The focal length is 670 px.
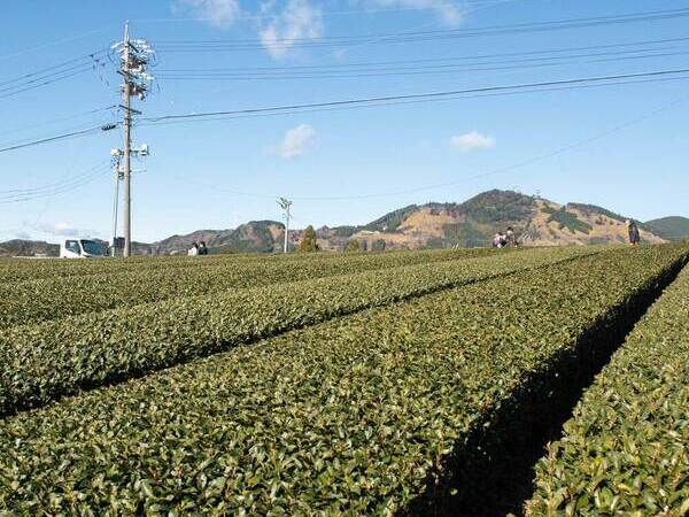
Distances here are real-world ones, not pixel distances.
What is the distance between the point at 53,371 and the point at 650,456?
563 centimetres

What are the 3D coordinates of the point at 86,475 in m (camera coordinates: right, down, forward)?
(-1.40, 1.18, 3.51)

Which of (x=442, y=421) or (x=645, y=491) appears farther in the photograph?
(x=442, y=421)

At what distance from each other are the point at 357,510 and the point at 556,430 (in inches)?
173

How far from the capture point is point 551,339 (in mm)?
7367

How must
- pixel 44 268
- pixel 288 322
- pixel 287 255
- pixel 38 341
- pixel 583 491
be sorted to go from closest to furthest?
pixel 583 491, pixel 38 341, pixel 288 322, pixel 44 268, pixel 287 255

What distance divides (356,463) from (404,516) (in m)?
0.37

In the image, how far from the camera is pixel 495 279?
14755 mm

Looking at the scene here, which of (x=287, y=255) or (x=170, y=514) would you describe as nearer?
(x=170, y=514)

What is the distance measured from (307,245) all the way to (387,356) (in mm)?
71539

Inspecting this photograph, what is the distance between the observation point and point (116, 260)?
3283 cm

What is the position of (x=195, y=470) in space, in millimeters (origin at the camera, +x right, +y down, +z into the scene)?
(-806, 1149, 3562)

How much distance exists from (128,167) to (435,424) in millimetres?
36948

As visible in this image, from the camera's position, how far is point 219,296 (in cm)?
1243

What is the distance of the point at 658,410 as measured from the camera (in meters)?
4.69

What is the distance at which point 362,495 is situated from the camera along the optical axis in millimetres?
3382

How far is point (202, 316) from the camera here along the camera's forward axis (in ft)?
32.4

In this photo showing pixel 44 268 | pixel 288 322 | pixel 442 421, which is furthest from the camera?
pixel 44 268

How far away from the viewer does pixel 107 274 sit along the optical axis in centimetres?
1972

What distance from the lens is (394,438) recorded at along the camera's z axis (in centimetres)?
409

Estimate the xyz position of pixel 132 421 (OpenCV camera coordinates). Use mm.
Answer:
(-1458, 1120, 4482)

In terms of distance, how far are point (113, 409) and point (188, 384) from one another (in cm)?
81

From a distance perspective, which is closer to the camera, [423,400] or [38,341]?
[423,400]
